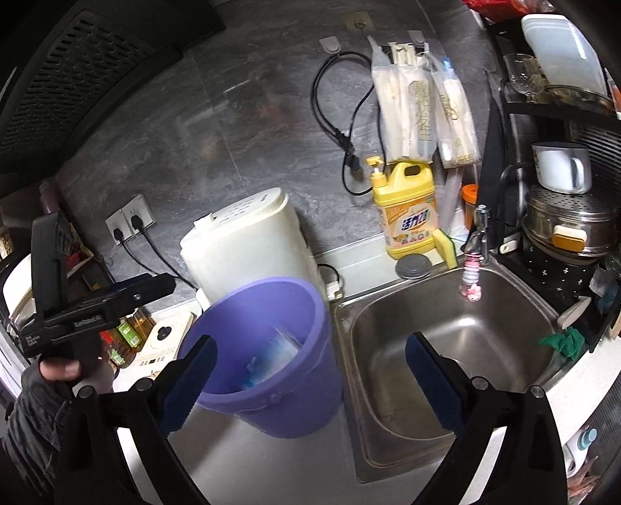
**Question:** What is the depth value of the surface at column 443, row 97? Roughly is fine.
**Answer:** Roughly 0.35 meters

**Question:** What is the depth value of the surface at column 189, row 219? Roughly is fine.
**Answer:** Roughly 0.53 meters

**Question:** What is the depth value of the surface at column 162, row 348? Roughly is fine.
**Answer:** Roughly 0.51 meters

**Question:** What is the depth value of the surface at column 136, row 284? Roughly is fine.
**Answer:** Roughly 0.15 meters

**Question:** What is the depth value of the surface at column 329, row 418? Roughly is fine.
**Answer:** Roughly 0.28 meters

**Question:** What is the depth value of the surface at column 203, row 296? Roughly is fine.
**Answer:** Roughly 0.47 meters

